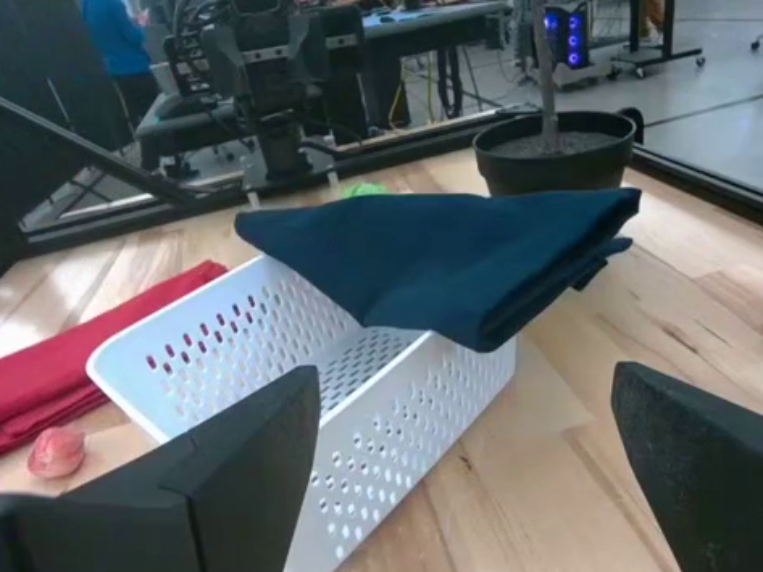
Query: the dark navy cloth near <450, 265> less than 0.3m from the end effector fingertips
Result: yes
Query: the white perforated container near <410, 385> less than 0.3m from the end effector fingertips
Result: yes
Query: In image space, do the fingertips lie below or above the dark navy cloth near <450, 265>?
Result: below
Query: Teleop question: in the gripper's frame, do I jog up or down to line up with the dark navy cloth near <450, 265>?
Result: down
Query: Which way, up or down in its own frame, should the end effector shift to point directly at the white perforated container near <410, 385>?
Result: down
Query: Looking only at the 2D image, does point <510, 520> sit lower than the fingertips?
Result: yes
